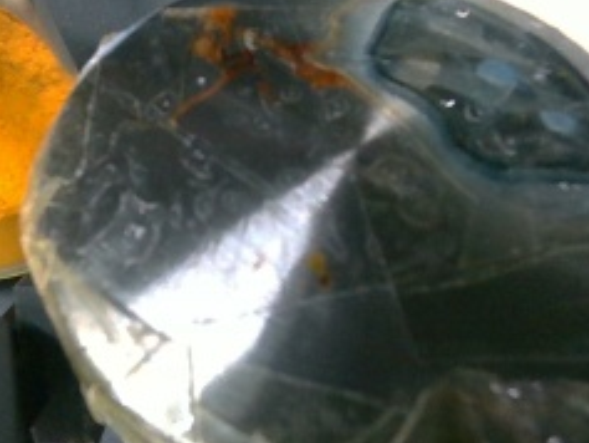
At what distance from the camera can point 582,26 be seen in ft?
0.93

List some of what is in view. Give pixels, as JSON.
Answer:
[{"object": "clear jar", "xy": [369, 242]}]

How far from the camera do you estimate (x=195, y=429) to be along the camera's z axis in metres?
0.06

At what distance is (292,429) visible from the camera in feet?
0.20

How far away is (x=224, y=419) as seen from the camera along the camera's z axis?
0.198ft

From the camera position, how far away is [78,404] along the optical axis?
0.08 metres

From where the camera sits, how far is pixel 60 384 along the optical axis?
0.256 feet

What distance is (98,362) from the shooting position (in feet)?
0.21

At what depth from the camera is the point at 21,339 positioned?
0.260 feet
